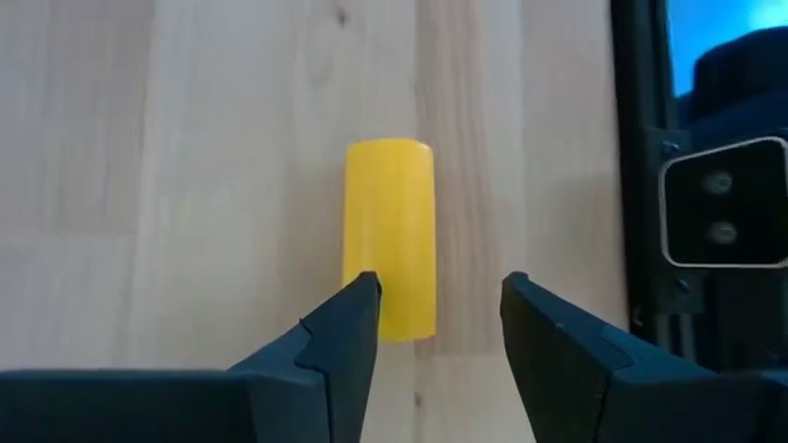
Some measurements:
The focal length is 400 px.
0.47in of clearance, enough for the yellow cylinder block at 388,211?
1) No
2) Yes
1)
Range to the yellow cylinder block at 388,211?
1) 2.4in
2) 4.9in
2)
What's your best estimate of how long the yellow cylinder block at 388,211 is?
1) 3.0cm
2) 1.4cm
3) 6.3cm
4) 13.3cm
3)
